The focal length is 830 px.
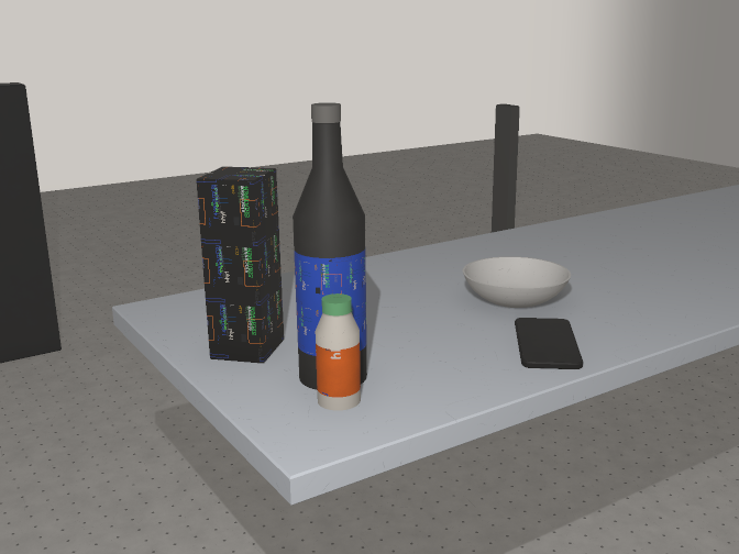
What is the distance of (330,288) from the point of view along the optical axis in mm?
864

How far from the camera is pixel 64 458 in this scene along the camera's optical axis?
2074mm

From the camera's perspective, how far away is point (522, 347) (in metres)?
0.986

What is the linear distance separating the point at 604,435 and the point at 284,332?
134.2 centimetres

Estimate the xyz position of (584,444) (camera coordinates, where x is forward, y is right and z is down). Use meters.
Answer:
(2.106, 0.545, 0.425)

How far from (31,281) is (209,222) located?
1905 mm

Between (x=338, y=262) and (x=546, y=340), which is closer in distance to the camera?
(x=338, y=262)

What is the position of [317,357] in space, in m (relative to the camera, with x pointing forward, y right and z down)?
(0.854, -0.053, 0.083)

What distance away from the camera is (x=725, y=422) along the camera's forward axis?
220.6 centimetres

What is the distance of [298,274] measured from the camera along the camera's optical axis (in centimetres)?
87.8

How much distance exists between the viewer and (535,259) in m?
1.216

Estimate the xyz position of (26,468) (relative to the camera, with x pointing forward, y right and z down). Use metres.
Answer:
(2.032, -0.830, 0.465)

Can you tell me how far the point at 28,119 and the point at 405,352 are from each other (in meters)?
1.914

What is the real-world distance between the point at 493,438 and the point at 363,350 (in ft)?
4.332

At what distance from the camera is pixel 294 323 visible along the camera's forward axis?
109.3 cm

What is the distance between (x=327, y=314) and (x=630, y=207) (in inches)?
41.17

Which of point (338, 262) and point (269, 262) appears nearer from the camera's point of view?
point (338, 262)

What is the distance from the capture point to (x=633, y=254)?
1.375 m

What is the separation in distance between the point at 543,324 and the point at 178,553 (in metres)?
1.028

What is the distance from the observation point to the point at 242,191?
91.1 centimetres
